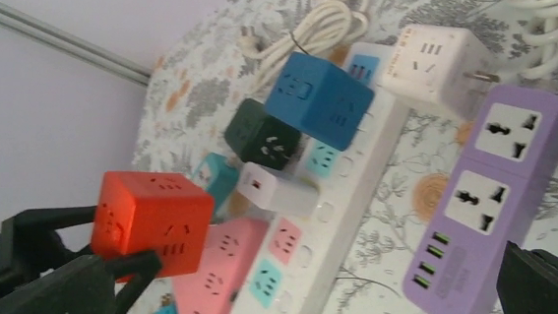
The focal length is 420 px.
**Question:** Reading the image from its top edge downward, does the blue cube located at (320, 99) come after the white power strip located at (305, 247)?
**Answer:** no

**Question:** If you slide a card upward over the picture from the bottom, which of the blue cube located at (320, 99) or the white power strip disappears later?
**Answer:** the blue cube

